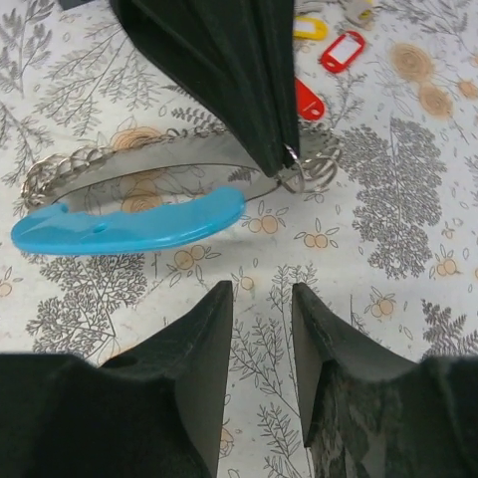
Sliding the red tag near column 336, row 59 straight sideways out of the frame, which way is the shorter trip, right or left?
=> right
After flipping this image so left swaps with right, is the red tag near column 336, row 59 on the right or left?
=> left
